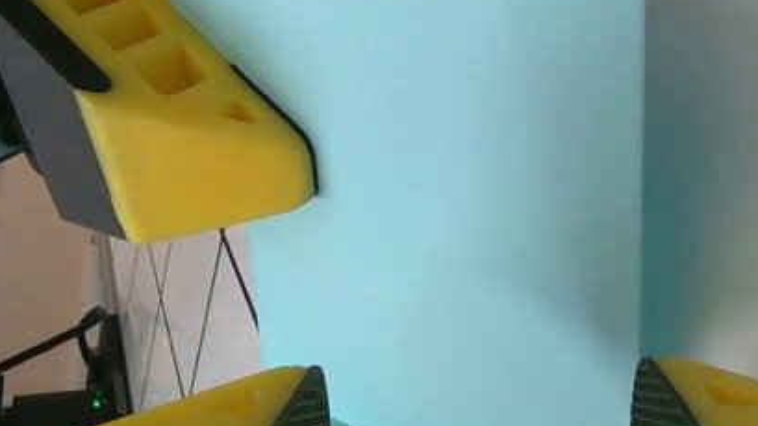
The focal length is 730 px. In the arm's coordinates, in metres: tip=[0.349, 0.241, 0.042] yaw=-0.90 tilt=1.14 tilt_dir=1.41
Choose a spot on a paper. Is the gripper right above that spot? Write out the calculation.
Paper: at (456, 276)
Spot straight below the gripper: (601, 392)
Gap right in the picture ≈ -0.018 m
Gap up in the picture ≈ 0.017 m
Picture right, in the arm's axes = (cos(yaw), sin(yaw)) = (cos(-0.90), sin(-0.90)) = (0.622, -0.783)
Picture up, in the arm's axes = (-sin(yaw), cos(yaw)) = (0.783, 0.622)
Move = gap right × picture right + gap up × picture up = -0.018 × (0.622, -0.783) + 0.017 × (0.783, 0.622) = (0.002, 0.025) m
New position = tip + move = (0.349, 0.241) + (0.002, 0.025) = (0.351, 0.266) m
Length of the move = √(0.002² + 0.025²) = 0.025 m
Lined up (within 0.02 m)? 0.025 ≥ 0.02, so no
